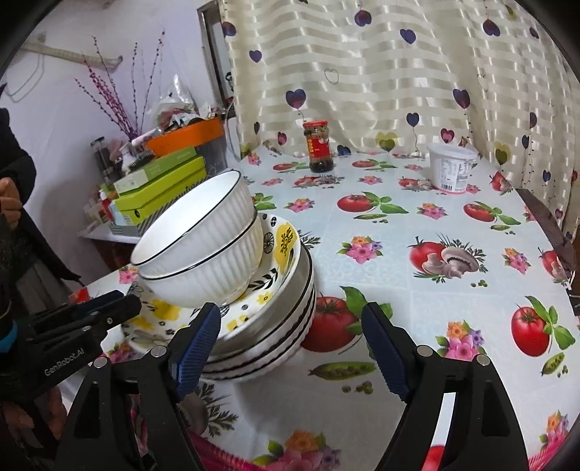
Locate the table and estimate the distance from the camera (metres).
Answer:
(398, 282), 0.229 metres

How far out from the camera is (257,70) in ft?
1.842

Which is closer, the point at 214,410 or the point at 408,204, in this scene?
the point at 214,410

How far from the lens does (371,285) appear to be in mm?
235

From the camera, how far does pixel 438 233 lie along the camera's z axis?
278mm

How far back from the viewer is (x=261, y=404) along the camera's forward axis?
151 millimetres

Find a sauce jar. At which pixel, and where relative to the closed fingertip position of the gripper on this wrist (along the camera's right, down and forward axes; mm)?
[320, 146], offset (77, -289, 393)

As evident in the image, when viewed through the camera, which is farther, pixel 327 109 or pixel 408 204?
pixel 327 109

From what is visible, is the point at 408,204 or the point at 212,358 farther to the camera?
the point at 408,204

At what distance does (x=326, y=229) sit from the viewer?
0.340 metres

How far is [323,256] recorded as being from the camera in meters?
0.291

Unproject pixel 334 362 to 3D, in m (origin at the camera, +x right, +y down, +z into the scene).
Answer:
(0.040, 0.101, 0.174)

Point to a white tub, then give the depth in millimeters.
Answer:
(451, 166), 334 millimeters

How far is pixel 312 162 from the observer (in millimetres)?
559

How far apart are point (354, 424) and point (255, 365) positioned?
0.091 metres

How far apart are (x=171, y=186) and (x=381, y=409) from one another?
64.6 centimetres

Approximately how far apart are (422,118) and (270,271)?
0.649 metres

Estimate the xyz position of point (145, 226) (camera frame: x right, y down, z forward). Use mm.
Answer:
(-363, -50, 478)

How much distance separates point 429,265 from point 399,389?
0.220 m

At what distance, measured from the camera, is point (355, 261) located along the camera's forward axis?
0.272 meters
